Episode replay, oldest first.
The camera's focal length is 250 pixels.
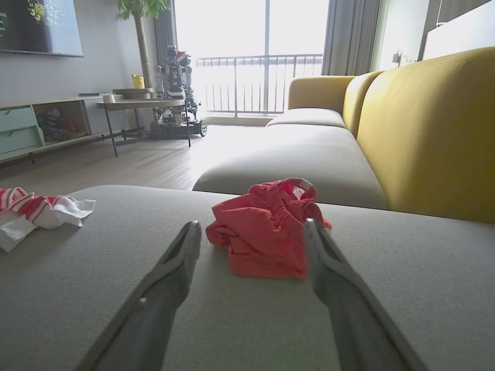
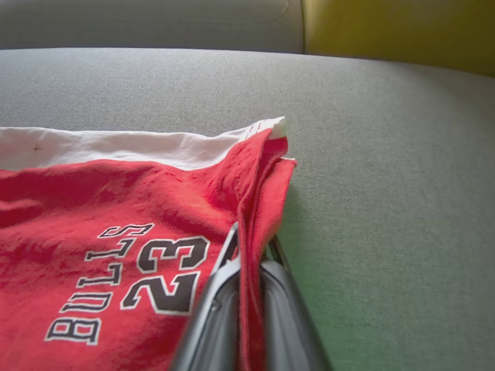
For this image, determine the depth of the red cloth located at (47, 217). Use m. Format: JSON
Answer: {"result_m": 0.16}
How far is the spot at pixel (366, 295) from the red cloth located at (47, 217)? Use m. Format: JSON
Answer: {"result_m": 0.21}
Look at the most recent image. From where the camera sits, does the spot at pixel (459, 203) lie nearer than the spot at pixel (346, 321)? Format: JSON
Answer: {"result": false}
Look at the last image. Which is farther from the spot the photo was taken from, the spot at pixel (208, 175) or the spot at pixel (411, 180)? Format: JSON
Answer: {"result": "spot at pixel (411, 180)"}
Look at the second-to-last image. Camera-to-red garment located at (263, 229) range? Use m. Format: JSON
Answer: {"result_m": 0.28}
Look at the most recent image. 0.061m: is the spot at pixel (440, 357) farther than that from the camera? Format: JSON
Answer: {"result": true}
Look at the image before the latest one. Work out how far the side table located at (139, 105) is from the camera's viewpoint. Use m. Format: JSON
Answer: {"result_m": 2.26}
